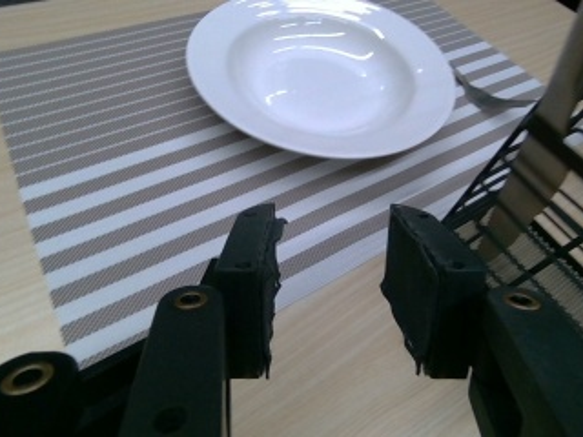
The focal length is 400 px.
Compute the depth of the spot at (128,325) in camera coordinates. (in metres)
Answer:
Roughly 0.216 metres from the viewpoint.
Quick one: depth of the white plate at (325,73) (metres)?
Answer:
About 0.344 metres.
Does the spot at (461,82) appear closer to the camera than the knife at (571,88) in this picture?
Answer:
No.
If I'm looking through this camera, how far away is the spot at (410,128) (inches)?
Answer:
Somewhere near 11.1 inches.
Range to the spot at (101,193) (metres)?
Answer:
Roughly 0.260 metres.
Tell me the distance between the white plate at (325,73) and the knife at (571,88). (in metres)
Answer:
Straight line: 0.242 metres.
